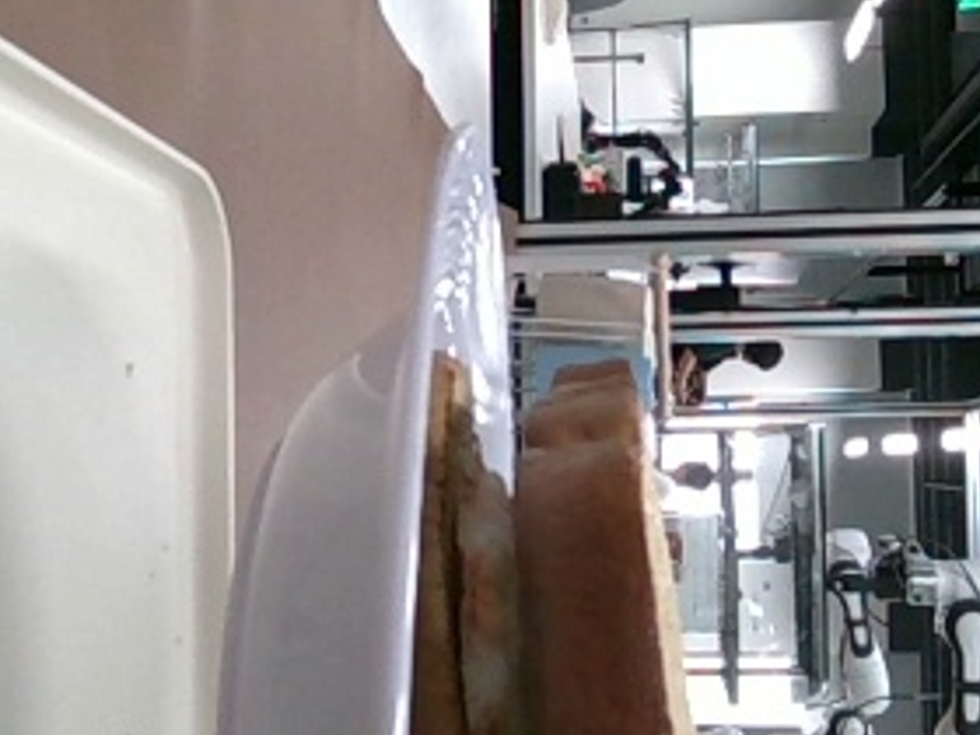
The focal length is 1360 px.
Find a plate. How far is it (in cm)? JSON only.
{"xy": [316, 659], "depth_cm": 16.3}
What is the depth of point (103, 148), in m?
0.391
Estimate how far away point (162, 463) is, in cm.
43.6
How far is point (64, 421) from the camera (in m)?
0.365
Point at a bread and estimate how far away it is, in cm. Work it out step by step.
Position in the image: (607, 677)
Edge pixels: (525, 693), (681, 671)
Apparent size = √((681 − 525)² + (693 − 671)²) = 158 px
True size ≈ 2.1 cm
Distance = focal length × true size ÷ apparent size = 1360 × 2.1 ÷ 158 = 18.1 cm
